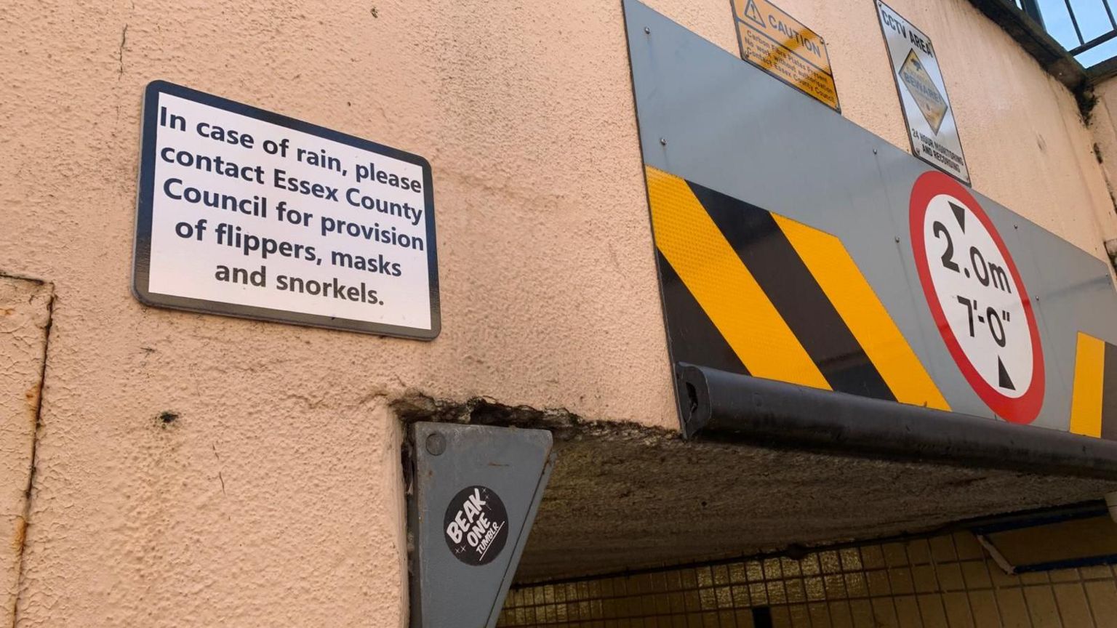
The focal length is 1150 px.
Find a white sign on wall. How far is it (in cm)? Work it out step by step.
Location: (281, 219)
Edges: (139, 170), (437, 278)
Size in the image = sqrt((437 - 139)^2 + (278 - 170)^2) = 317 px
Actual size: about 44.2 cm
Depth = focal length * actual size / size in the image = 1150 * 44.2 / 317 = 160.3 cm
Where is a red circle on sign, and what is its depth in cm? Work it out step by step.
Location: (965, 364)
Edges: (923, 174), (1023, 422)
Size in the image = sqrt((1023 - 923)^2 + (422 - 174)^2) = 267 px
Actual size: about 65.2 cm
Depth = focal length * actual size / size in the image = 1150 * 65.2 / 267 = 280.8 cm
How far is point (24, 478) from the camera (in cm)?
137.3
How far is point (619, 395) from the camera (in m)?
1.88
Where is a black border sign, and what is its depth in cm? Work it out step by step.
Location: (257, 311)
Edges: (141, 170), (438, 293)
Size in the image = sqrt((438 - 141)^2 + (293 - 170)^2) = 321 px
Actual size: about 43.2 cm
Depth = focal length * actual size / size in the image = 1150 * 43.2 / 321 = 154.8 cm
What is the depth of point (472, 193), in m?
1.82
